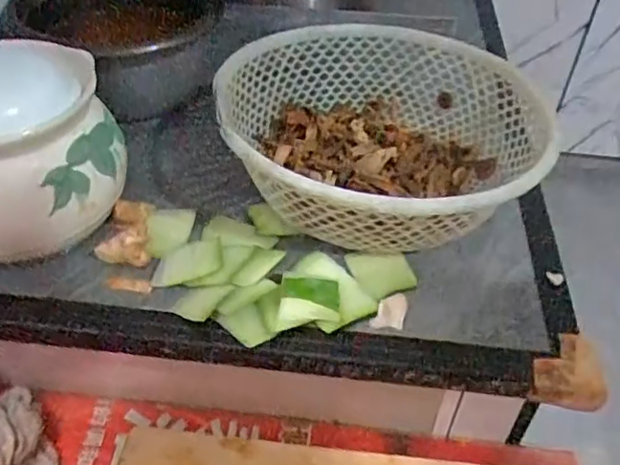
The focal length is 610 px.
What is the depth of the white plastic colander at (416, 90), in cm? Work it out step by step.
Endpoints: (220, 134), (559, 134)
True size ≈ 30.9 cm
Apparent size = 559 − 220 = 339 px
Distance = focal length × true size / apparent size = 610 × 30.9 / 339 = 55.6 cm
